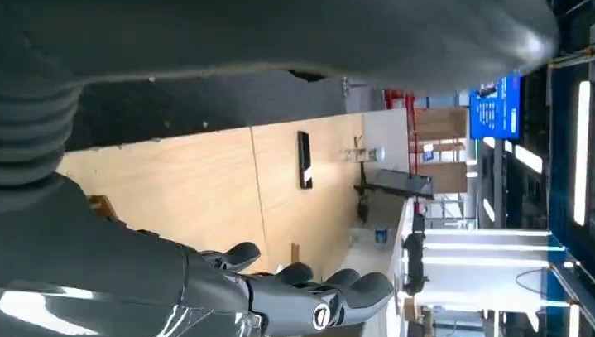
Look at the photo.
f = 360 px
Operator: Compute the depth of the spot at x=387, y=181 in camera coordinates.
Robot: Looks like 5.5 feet.
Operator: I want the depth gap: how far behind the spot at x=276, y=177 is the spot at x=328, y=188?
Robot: About 1.3 feet further away.
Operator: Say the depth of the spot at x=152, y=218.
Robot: The depth is 1.5 feet.
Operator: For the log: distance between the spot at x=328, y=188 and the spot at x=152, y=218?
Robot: It's about 2.8 feet.
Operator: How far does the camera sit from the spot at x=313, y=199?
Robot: About 3.7 feet.
